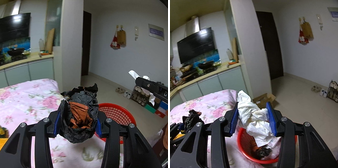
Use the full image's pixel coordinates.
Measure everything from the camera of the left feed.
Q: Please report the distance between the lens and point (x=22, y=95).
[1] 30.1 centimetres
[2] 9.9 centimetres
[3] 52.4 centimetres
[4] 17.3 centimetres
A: 1
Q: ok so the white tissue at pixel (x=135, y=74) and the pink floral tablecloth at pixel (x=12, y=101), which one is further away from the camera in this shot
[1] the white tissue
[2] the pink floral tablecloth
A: 2
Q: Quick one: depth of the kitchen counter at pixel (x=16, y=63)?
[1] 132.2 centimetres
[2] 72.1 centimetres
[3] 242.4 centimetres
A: 2
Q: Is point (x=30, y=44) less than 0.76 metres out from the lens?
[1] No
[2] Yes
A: 1
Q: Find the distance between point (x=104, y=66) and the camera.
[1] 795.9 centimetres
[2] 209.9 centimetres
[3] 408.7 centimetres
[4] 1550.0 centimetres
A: 2
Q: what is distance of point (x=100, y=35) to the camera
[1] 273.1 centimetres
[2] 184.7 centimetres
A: 2
